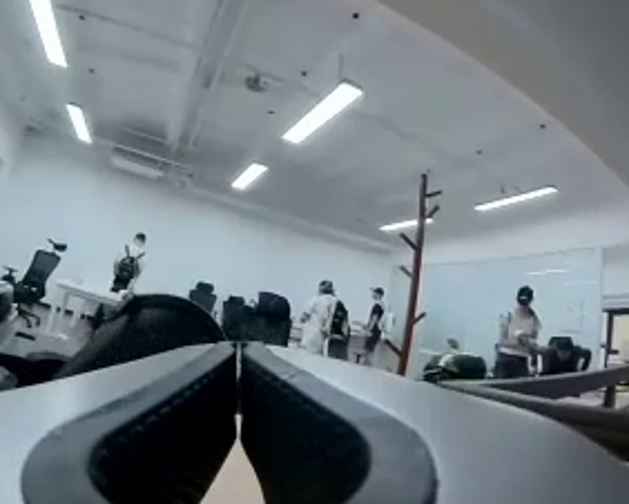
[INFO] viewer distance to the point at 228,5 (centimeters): 267
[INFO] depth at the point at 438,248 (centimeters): 667
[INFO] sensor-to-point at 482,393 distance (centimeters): 81
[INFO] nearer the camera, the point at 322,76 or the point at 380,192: point at 322,76
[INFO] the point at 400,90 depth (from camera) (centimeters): 377
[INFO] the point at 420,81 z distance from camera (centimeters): 361
